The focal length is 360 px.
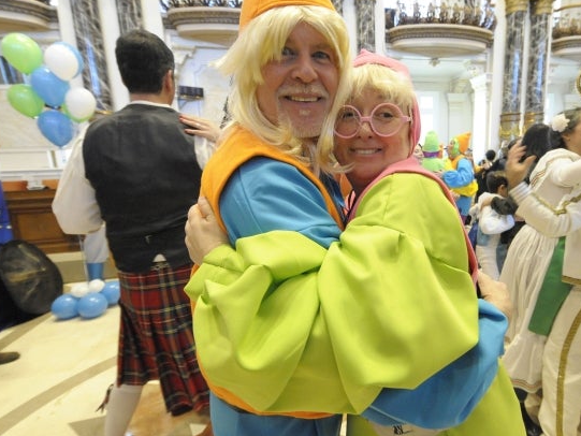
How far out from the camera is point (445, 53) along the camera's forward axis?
29.9 feet

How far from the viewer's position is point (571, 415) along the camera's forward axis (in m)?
1.65

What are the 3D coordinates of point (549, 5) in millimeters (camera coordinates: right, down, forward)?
(6429, -5264, 7914)

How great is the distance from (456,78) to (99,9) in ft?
41.4

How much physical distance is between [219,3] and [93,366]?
8.02 metres

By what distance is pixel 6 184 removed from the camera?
20.3 feet

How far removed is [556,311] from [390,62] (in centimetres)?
165

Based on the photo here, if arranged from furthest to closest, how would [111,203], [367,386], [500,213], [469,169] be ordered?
[469,169] → [500,213] → [111,203] → [367,386]

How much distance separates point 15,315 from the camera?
4341 millimetres

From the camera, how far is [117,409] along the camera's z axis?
6.32 ft

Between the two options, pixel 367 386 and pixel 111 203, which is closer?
pixel 367 386

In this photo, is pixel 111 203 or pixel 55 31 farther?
pixel 55 31

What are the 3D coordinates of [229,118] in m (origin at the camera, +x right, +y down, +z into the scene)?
(-0.18, -0.33, 1.24)

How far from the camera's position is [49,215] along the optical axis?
18.1 ft

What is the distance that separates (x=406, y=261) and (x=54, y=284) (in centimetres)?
476

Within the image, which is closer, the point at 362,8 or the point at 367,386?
the point at 367,386

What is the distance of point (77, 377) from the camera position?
3114mm

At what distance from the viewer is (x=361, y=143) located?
905mm

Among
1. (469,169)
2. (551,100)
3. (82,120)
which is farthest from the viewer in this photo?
(551,100)

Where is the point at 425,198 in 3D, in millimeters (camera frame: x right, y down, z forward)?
(263, -39, 659)

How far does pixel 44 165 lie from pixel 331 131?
43.0ft

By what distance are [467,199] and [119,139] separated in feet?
12.8

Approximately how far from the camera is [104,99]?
7415 mm
